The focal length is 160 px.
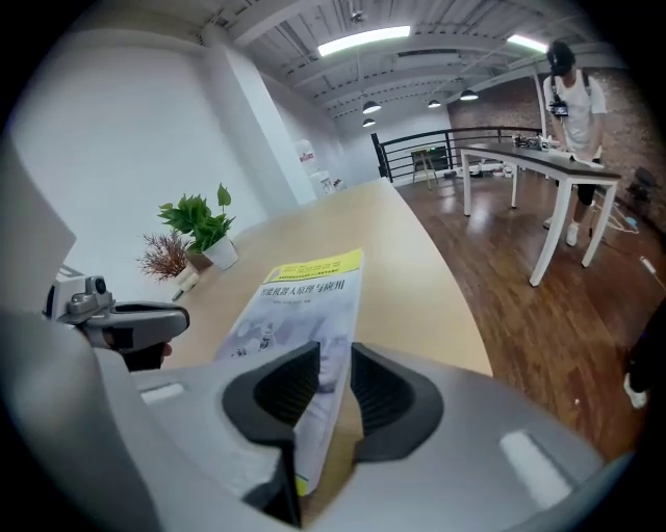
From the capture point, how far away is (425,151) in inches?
86.70

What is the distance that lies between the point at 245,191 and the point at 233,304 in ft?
3.93

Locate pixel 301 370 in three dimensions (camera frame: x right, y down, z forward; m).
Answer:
(-0.021, 0.063, 0.082)

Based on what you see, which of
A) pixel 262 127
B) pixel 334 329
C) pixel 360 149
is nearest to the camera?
pixel 334 329

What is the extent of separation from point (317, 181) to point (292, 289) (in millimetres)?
1988

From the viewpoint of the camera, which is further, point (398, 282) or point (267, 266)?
point (267, 266)

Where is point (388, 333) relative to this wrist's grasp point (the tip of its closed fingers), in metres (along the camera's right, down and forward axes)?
(0.058, 0.013, 0.032)

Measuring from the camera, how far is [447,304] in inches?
5.33

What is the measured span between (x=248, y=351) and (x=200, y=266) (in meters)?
0.77

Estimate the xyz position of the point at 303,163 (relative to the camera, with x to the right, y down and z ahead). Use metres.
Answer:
(-0.404, -1.267, 1.738)

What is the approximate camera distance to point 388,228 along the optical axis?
0.29 m

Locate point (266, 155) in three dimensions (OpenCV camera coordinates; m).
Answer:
(-0.591, -0.943, 1.121)

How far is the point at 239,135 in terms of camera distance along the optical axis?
99.2 centimetres

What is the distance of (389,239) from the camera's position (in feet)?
0.85

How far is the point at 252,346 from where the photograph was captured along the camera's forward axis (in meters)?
0.17

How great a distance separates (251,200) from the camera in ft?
3.86

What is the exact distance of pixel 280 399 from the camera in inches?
2.52

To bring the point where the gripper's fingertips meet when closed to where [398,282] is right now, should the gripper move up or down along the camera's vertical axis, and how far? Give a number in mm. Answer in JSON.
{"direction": "up", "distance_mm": 32}

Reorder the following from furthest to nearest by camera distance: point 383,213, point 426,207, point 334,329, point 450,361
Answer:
point 426,207 > point 383,213 > point 334,329 > point 450,361

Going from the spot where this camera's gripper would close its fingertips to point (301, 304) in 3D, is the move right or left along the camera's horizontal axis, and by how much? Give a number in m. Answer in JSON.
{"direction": "left", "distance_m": 0.037}

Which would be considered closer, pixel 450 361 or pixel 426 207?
pixel 450 361

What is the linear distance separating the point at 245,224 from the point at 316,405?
1.27m

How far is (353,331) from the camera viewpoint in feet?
0.47

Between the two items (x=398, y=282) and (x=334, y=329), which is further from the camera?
(x=398, y=282)

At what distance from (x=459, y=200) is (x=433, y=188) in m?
0.78

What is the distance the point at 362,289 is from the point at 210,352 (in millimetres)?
267

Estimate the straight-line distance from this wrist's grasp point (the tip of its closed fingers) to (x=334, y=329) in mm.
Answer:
45
